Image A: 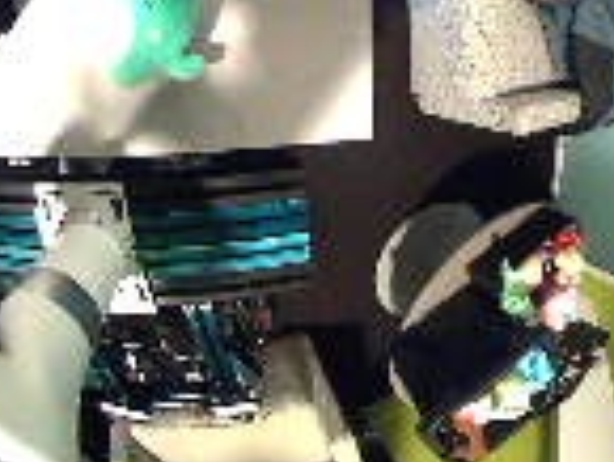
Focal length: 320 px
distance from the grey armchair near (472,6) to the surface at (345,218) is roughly 91.5 centimetres
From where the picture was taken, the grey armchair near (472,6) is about 60.2 centimetres away.
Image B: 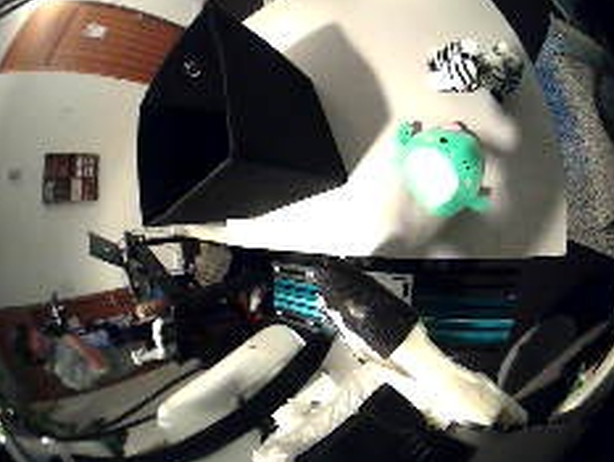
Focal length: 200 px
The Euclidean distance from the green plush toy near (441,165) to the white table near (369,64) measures 27.4 centimetres.
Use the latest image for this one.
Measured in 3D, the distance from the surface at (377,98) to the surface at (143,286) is 143.7 centimetres.
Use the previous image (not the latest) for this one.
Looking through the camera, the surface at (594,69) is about 60.3 centimetres away.
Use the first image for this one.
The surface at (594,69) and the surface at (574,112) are 16.1 centimetres apart.
